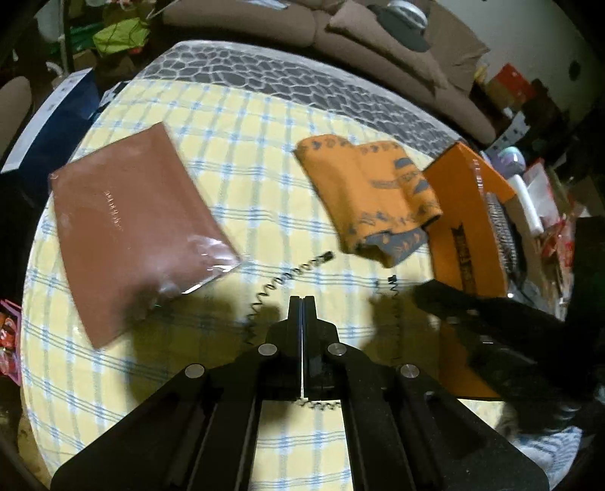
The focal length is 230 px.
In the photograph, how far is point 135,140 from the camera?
6.60 inches

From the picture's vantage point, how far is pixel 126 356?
0.115 meters

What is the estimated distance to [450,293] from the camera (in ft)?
0.435

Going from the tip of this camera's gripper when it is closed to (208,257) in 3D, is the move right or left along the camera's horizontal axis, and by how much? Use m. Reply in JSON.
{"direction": "left", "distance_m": 0.066}

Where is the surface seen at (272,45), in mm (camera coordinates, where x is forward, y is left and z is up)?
(625, 103, 734)

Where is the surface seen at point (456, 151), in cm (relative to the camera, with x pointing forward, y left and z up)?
(21.9, -18.9, 11.3)

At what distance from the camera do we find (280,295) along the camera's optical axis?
173mm

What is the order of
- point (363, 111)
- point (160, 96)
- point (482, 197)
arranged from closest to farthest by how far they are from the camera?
point (482, 197) < point (160, 96) < point (363, 111)

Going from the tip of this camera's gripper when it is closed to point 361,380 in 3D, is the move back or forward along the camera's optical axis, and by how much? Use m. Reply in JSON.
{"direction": "back", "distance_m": 0.068}

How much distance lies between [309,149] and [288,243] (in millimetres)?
99

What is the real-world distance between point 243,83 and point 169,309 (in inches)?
11.63

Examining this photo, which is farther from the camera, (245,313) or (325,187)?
(325,187)

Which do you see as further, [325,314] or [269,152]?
[269,152]

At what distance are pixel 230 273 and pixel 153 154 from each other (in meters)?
0.133

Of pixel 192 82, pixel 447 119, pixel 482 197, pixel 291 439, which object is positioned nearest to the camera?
pixel 291 439

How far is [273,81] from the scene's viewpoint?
286 millimetres

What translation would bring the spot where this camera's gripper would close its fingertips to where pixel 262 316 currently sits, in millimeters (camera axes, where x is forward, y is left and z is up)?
(31, 27, -17)

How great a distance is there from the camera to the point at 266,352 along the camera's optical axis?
2.96 inches

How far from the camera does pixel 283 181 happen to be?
21.5 cm

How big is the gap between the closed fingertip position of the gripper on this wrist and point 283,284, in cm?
4.8

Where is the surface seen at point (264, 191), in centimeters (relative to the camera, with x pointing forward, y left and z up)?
(20.3, 3.2, 4.8)

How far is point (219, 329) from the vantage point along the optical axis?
0.148m

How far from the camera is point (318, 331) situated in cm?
8.9

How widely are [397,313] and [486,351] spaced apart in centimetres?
12.5

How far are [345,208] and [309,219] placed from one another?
3.3 centimetres

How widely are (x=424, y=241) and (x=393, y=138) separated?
18.2cm

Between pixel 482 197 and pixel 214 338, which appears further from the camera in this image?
pixel 482 197
